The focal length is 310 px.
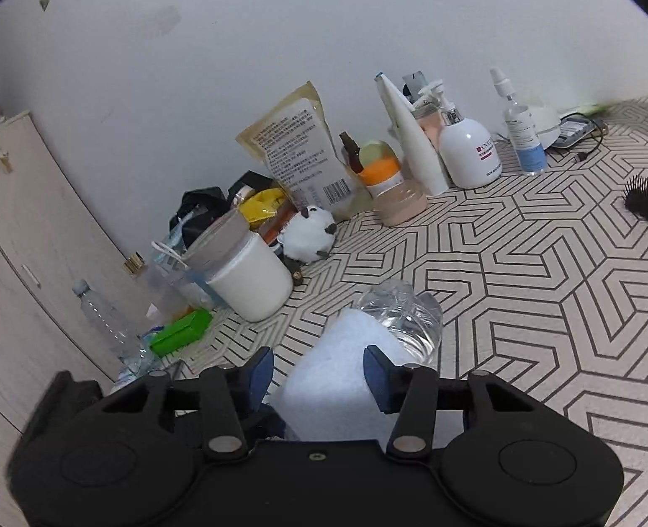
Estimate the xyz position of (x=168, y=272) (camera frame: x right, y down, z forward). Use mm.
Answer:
(-314, 14, 576)

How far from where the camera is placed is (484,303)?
0.22 meters

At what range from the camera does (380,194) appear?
0.46 meters

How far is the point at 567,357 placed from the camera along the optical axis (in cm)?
14.5

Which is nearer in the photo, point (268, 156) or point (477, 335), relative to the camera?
point (477, 335)

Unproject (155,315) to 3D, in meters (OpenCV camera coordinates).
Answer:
(-0.374, 0.110, 0.616)

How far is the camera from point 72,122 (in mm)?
733

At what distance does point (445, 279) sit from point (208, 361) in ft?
1.09

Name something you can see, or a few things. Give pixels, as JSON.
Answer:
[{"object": "hairbrush", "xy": [641, 200]}, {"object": "cloth", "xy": [335, 378]}]

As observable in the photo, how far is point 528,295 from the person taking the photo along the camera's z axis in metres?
0.20

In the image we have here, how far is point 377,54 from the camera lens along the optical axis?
451 mm

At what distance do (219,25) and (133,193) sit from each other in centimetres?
59.2

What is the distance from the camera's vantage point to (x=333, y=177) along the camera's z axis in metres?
0.48

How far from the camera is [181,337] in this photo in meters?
0.50

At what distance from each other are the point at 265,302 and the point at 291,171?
235 millimetres

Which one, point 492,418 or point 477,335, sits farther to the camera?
point 477,335

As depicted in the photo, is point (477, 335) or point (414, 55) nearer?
point (477, 335)

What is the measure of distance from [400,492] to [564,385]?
0.526ft
